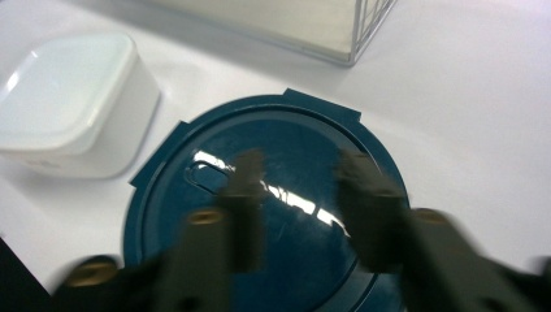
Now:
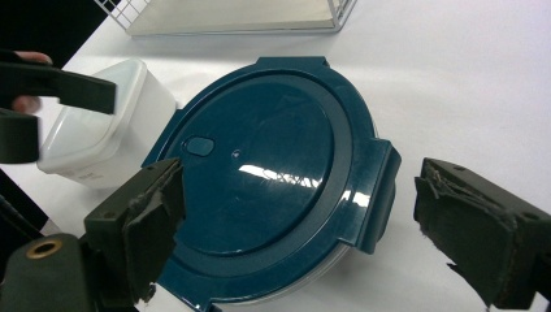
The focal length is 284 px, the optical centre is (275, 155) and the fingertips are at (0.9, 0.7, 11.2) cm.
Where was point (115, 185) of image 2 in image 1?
[70, 176]
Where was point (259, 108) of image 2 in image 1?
[285, 152]
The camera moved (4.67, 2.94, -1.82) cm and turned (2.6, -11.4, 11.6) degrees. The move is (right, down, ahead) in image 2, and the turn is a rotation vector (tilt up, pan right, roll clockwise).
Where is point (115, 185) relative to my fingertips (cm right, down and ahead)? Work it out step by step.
Same point in image 1: (70, 176)
Lens distortion: small
Corrected for the turn = (70, 176) rotated by (-2.6, 11.4, -11.6) degrees = (153, 217)
Shift in x = 153 − 115 = 38 px
Pixels from centre = 153 − 275 = -122 px
Depth = (focal length × move right − pixels from centre × move ahead) ÷ shift = (284 × 4.67 − (-122) × (-1.82)) ÷ 38 = (1326.28 − 222.04) ÷ 38 = 1104.24 ÷ 38 = 29.1 cm
Right of the camera = (x − centre x) × depth ÷ focal length = (115 − 275) × 29.1 ÷ 284 = -16.4 cm
Down from the camera = (y − centre y) × depth ÷ focal length = (185 − 155) × 29.1 ÷ 284 = 3.1 cm
From the fingertips = (right, down, depth) − fingertips = (-16.4, 3.1, 29.1) − (0.9, 0.7, 11.2) = (-17.3, 2.4, 17.9) cm
Between the fingers? no
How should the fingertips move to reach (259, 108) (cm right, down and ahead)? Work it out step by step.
Same point in image 1: (285, 152)
Lens distortion: small
Corrected for the turn = (285, 152) rotated by (-2.6, 11.4, -11.6) degrees = (343, 157)
Shift in x = 343 − 259 = 84 px
Pixels from centre = 343 − 275 = 68 px
Depth = (focal length × move right − pixels from centre × move ahead) ÷ shift = (284 × 4.67 − 68 × (-1.82)) ÷ 84 = (1326.28 − (-123.76)) ÷ 84 = 1450.04 ÷ 84 = 17.3 cm
Right of the camera = (x − centre x) × depth ÷ focal length = (259 − 275) × 17.3 ÷ 284 = -1.0 cm
Down from the camera = (y − centre y) × depth ÷ focal length = (108 − 155) × 17.3 ÷ 284 = -2.9 cm
From the fingertips = (right, down, depth) − fingertips = (-1.0, -2.9, 17.3) − (0.9, 0.7, 11.2) = (-1.9, -3.6, 6.1) cm
Between the fingers? no
